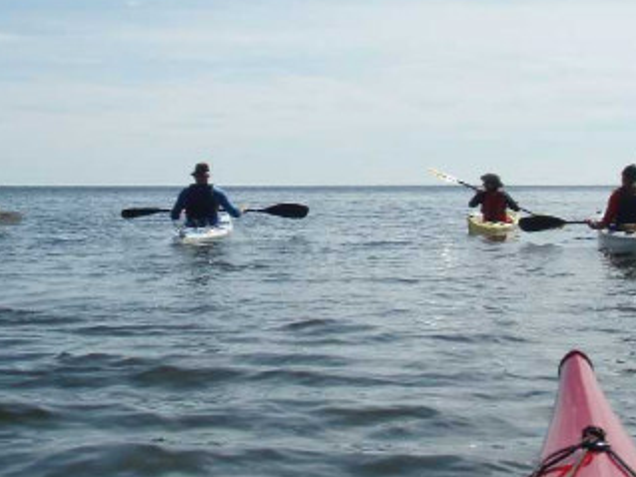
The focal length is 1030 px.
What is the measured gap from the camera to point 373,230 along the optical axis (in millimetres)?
32411

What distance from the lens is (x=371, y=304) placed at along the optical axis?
12697 mm

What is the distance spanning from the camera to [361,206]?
6531 centimetres

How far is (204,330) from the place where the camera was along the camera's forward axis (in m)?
10.5

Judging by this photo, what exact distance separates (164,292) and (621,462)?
10.4 metres

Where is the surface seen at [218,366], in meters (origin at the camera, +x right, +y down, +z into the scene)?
(-0.82, 1.04, 8.50)

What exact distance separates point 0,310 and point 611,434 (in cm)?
906

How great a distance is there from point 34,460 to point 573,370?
9.56 feet

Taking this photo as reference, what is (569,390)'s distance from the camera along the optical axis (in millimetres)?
5046

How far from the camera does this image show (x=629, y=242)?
62.5 feet

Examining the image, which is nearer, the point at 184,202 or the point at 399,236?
the point at 184,202

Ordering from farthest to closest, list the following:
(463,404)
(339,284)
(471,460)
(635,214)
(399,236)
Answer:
(399,236), (635,214), (339,284), (463,404), (471,460)

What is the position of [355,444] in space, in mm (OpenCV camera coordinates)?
(215, 1184, 6095)

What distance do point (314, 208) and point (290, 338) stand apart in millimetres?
49048

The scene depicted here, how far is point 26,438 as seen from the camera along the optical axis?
243 inches

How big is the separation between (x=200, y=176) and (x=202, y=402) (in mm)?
14060

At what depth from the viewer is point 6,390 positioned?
24.4ft

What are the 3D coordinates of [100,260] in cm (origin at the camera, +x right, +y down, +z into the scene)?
(-408, 41, 1931)

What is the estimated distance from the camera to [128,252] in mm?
21282

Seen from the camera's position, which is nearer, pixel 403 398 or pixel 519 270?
pixel 403 398

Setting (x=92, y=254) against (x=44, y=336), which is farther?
(x=92, y=254)

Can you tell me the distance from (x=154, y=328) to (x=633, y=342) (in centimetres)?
467

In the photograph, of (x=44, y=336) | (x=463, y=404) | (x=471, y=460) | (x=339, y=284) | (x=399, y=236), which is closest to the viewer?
(x=471, y=460)
